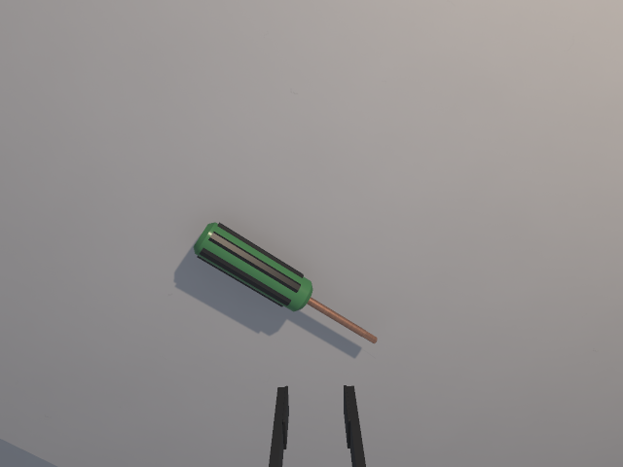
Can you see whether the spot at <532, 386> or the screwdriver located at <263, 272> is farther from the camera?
The spot at <532, 386>.

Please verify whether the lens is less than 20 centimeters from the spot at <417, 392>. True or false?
False.

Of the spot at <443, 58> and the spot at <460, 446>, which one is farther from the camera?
The spot at <460, 446>.

